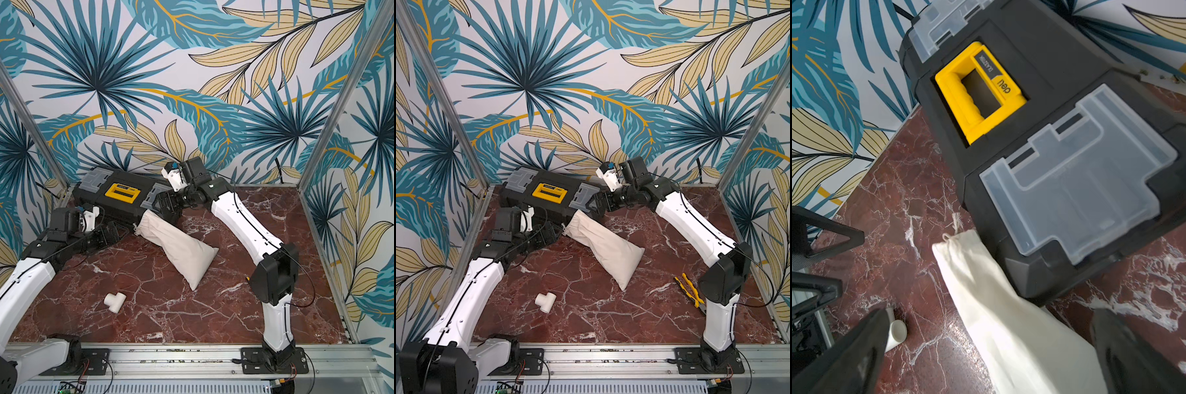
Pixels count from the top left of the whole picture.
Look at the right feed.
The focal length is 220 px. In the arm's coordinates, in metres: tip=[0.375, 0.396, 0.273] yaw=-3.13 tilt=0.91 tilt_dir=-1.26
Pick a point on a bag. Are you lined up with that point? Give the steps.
Bag: pixel (1007, 324)
Spot straight below the gripper: (1032, 307)
Error right in the image ≈ -0.016 m
Error up in the image ≈ -0.011 m
Image right, in the arm's axes = (cos(yaw), sin(yaw)) = (cos(-3.13), sin(-3.13)) = (-1.000, -0.012)
Image up, in the arm's axes = (-sin(yaw), cos(yaw)) = (0.012, -1.000)
Move = error right × image right + error up × image up = -0.016 × (-1.000, -0.012) + (-0.011) × (0.012, -1.000) = (0.016, 0.011) m
Goal = tip + move = (0.375, 0.396) + (0.016, 0.011) = (0.391, 0.407) m
Length of the move = √(0.016² + 0.011²) = 0.019 m
Lined up (within 0.02 m)? 0.019 < 0.02, so yes
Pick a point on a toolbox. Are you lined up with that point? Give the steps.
Toolbox: pixel (1055, 85)
Spot straight below the gripper: (1032, 307)
Error right in the image ≈ 0.038 m
Error up in the image ≈ 0.176 m
Image right, in the arm's axes = (cos(yaw), sin(yaw)) = (cos(-3.13), sin(-3.13)) = (-1.000, -0.012)
Image up, in the arm's axes = (-sin(yaw), cos(yaw)) = (0.012, -1.000)
Move = error right × image right + error up × image up = 0.038 × (-1.000, -0.012) + 0.176 × (0.012, -1.000) = (-0.036, -0.176) m
Goal = tip + move = (0.375, 0.396) + (-0.036, -0.176) = (0.339, 0.220) m
Length of the move = √((-0.036)² + (-0.176)²) = 0.180 m
Lined up (within 0.02 m)? 0.180 ≥ 0.02, so no
